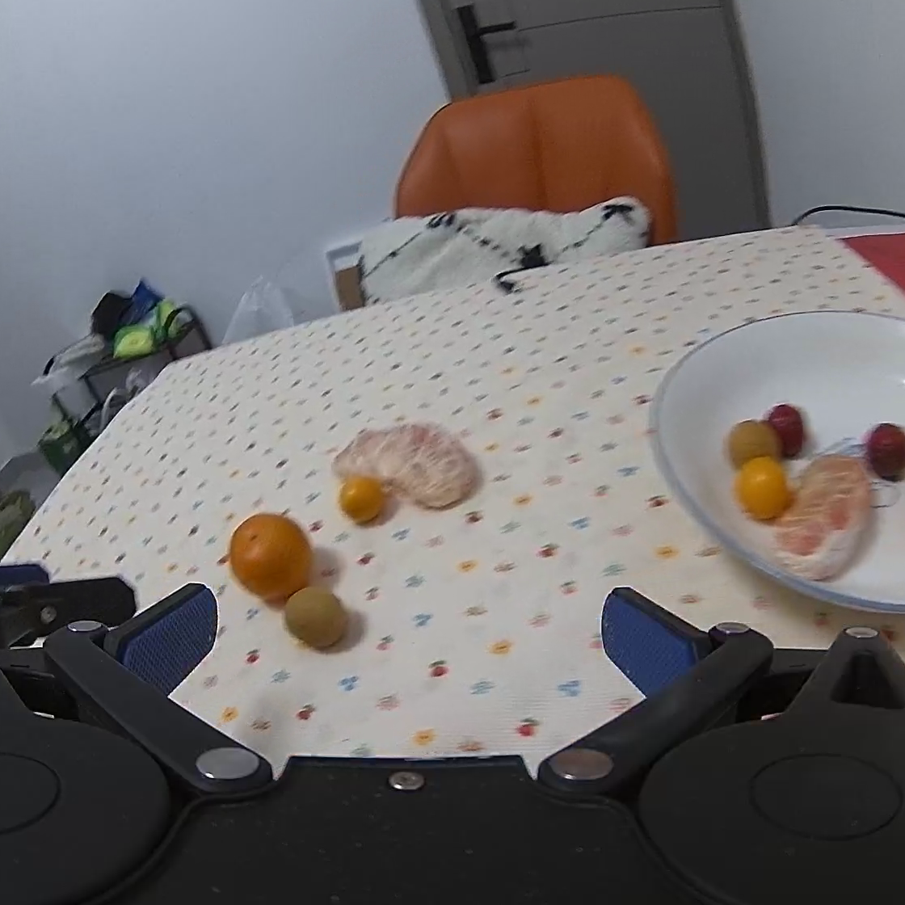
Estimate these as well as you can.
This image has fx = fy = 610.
**I'd like to know the width of the brown kiwi. Round it.**
3 cm.

**Would you say the brown kiwi or the small orange fruit is farther from the camera?**
The small orange fruit.

**Tell me how far it is between the white bowl near (874, 349) and the brown kiwi near (314, 617). Round it.**
32 cm.

**The white bowl is how far from the camera? Round it.**
25 cm.

